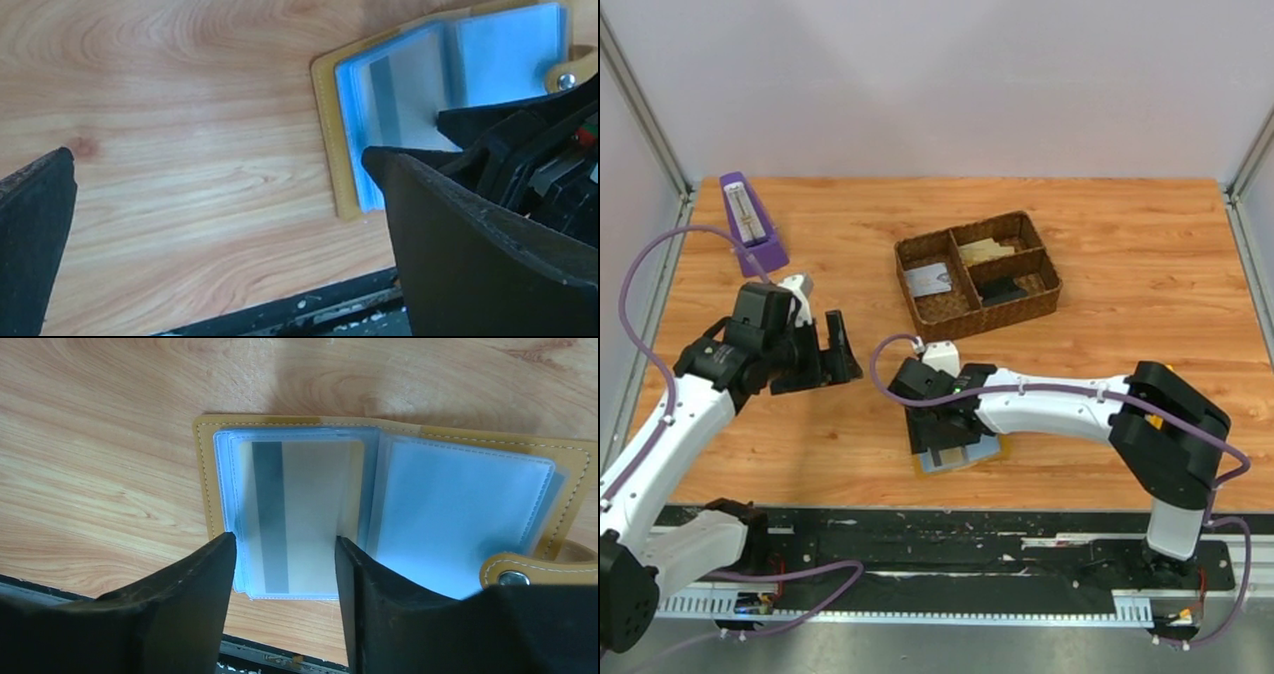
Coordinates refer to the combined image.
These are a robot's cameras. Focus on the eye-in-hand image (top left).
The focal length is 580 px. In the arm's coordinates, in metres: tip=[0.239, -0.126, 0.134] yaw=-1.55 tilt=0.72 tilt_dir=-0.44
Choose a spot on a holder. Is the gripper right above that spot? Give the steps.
Holder: at (457, 73)
Where the gripper would land: (127, 68)
Error right in the image ≈ 0.182 m
Error up in the image ≈ -0.012 m
Image right, in the arm's axes = (cos(yaw), sin(yaw)) = (cos(-1.55), sin(-1.55)) = (0.021, -1.000)
Image up, in the arm's axes = (-sin(yaw), cos(yaw)) = (1.000, 0.021)
Move = error right × image right + error up × image up = 0.182 × (0.021, -1.000) + (-0.012) × (1.000, 0.021) = (-0.008, -0.182) m
Goal = tip + move = (0.239, -0.126) + (-0.008, -0.182) = (0.231, -0.308) m
Length of the move = √((-0.008)² + (-0.182)²) = 0.182 m
Lined up (within 0.02 m)? 0.182 ≥ 0.02, so no
